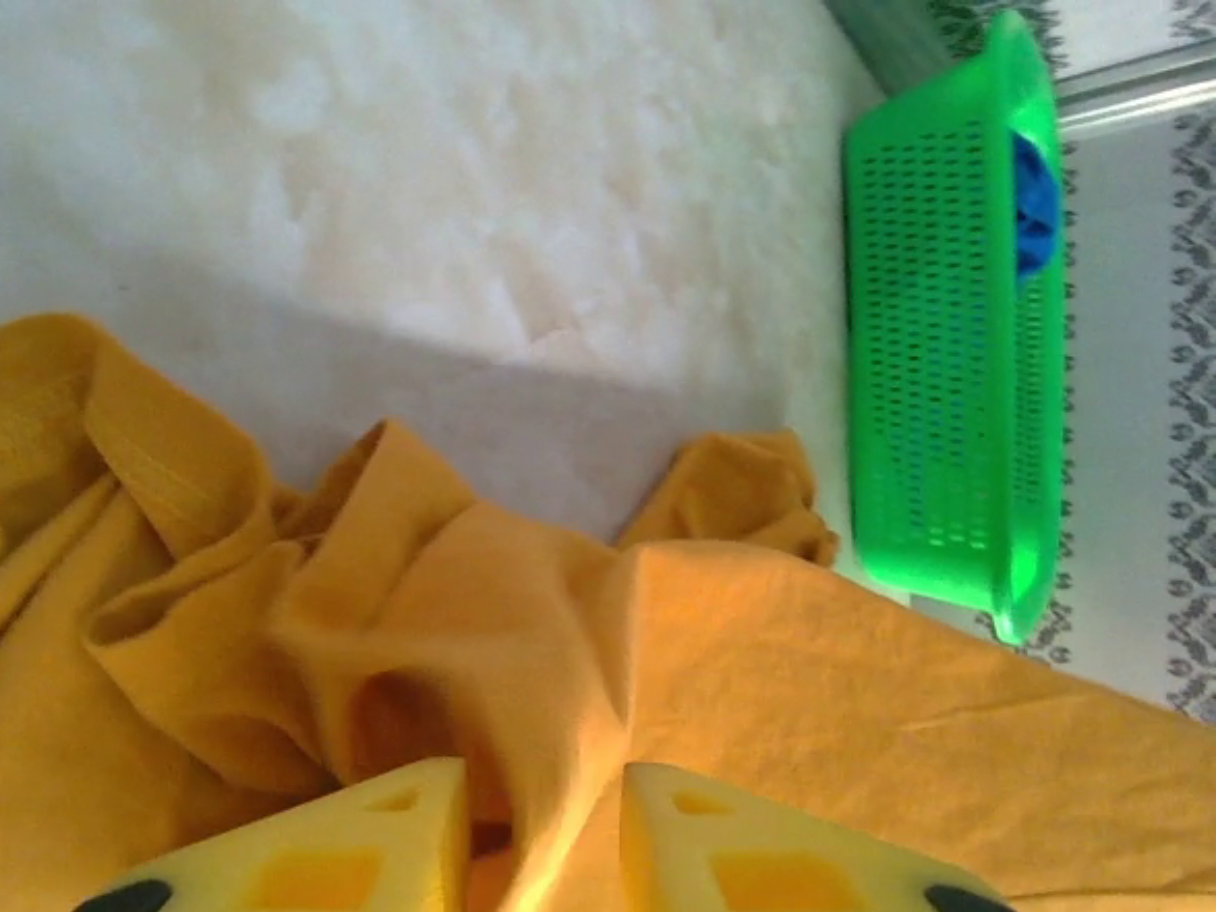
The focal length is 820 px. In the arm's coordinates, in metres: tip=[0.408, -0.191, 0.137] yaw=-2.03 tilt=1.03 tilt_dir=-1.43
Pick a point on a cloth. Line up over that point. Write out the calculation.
Cloth: pixel (154, 643)
Going straight down, the gripper lands at: (184, 715)
Gap right in the picture ≈ -0.005 m
Gap up in the picture ≈ 0.012 m
Picture right, in the arm's axes = (cos(yaw), sin(yaw)) = (cos(-2.03), sin(-2.03)) = (-0.443, -0.896)
Picture up, in the arm's axes = (-sin(yaw), cos(yaw)) = (0.896, -0.443)
Move = gap right · picture right + gap up · picture up = -0.005 · (-0.443, -0.896) + 0.012 · (0.896, -0.443) = (0.013, -0.001) m
New position = tip + move = (0.408, -0.191) + (0.013, -0.001) = (0.421, -0.192) m
Length of the move = √(0.013² + (-0.001)²) = 0.013 m
Lined up already (within 0.02 m)? 0.013 < 0.02, so yes
